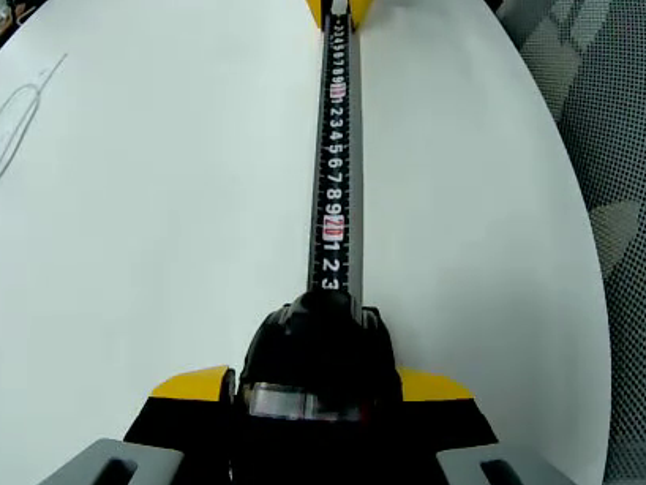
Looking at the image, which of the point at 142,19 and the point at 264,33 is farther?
the point at 142,19

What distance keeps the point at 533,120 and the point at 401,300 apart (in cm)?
17.0

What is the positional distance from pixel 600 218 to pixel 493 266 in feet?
0.380

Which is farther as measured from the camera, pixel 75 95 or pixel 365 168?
pixel 75 95

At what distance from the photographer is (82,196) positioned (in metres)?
0.219

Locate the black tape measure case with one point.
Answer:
(313, 386)

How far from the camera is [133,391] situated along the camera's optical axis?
16.0cm

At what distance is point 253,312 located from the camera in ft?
0.568

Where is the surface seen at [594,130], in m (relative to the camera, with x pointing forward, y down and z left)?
(0.185, -0.082, -0.212)

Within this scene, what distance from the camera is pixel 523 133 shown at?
0.199 metres

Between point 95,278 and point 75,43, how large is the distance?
0.462 m

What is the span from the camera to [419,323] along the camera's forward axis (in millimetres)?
163

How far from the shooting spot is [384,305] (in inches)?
6.65

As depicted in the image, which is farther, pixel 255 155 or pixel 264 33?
pixel 264 33

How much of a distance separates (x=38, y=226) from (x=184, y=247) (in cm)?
16.6

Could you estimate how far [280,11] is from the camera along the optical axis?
28.7cm

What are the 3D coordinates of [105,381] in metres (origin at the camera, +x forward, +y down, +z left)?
(0.162, 0.089, 0.133)

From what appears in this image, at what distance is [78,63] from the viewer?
322mm
